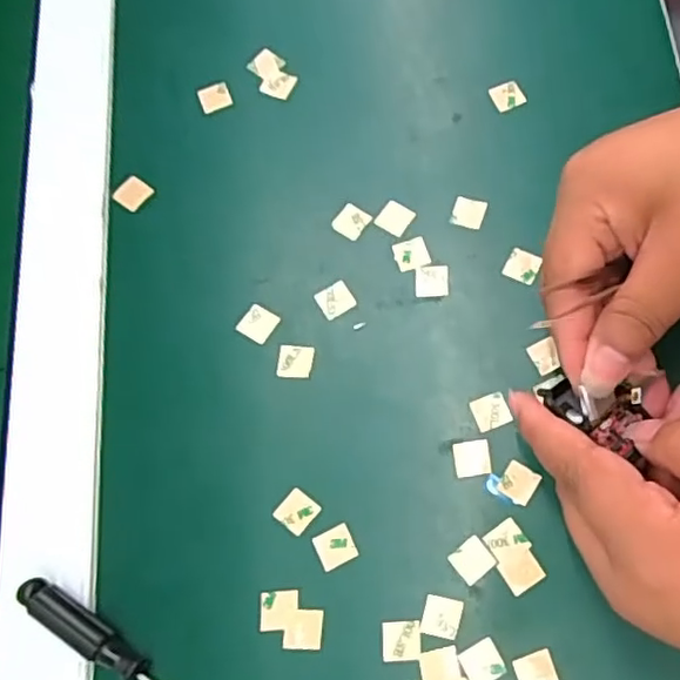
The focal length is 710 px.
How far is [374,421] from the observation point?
32.2 cm

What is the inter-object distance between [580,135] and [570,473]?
0.191m

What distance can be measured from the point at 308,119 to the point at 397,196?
0.221ft

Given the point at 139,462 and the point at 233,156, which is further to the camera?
the point at 233,156

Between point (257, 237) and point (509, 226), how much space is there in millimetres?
122

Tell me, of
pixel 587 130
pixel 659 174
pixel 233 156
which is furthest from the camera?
pixel 233 156

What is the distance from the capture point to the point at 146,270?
0.376 meters

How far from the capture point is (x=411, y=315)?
337 mm

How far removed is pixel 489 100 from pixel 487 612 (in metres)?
0.254

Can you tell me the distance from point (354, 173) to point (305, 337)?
0.088 m

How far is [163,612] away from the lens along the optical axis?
309 mm

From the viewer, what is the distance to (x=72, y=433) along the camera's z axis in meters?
0.346

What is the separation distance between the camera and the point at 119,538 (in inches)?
12.77

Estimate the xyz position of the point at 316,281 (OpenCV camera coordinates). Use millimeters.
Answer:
(-7, -27, 355)

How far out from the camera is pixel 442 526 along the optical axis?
11.76 inches

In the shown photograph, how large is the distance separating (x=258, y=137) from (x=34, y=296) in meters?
0.131

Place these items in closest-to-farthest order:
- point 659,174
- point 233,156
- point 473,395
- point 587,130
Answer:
1. point 659,174
2. point 473,395
3. point 587,130
4. point 233,156

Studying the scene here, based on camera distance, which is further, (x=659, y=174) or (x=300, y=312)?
(x=300, y=312)

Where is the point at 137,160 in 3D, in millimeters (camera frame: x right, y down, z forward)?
(-95, -89, 402)

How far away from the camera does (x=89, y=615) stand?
1.025 feet

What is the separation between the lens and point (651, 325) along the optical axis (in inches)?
9.78

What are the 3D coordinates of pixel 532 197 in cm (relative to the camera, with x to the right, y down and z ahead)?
(9.7, -6.9, 34.3)

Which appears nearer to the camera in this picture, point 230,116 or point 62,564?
point 62,564
